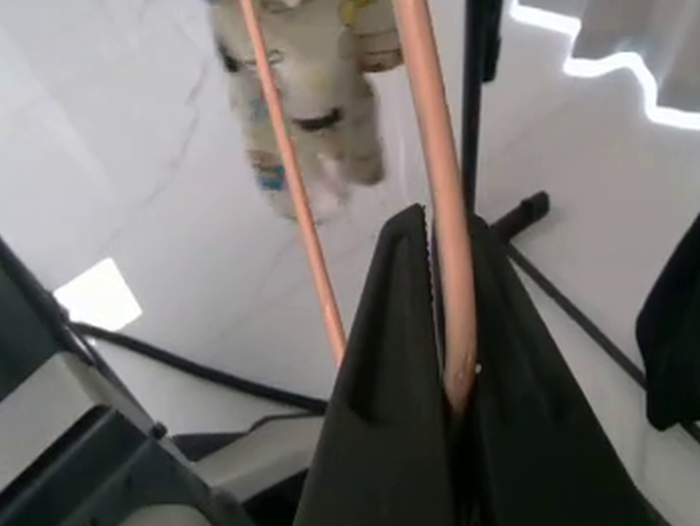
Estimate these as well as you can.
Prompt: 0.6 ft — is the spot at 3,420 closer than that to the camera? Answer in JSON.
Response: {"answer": false}

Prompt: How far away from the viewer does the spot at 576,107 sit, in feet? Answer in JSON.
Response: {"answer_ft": 4.4}

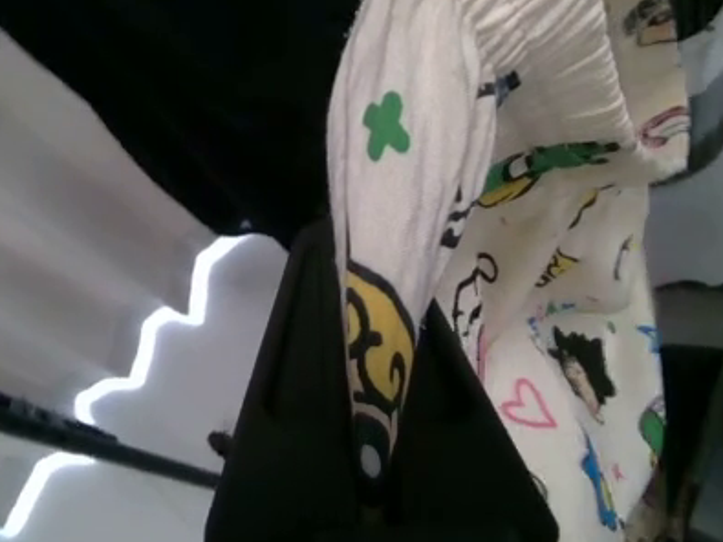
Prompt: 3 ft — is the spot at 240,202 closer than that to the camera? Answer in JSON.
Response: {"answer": true}

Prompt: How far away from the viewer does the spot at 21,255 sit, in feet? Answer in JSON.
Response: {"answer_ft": 3.6}

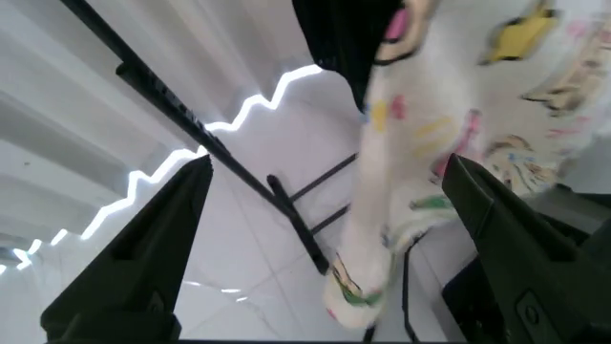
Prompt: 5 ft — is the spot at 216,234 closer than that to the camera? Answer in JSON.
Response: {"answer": true}

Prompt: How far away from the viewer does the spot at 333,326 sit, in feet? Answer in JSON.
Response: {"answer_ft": 3.0}

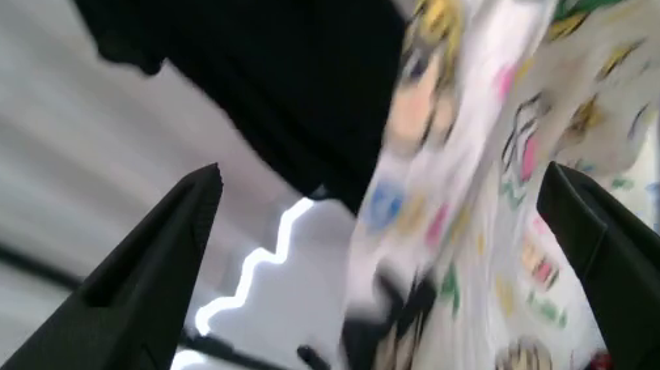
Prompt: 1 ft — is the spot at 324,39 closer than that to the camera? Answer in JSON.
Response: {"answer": false}

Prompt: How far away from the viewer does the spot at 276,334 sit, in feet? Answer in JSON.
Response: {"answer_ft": 4.0}

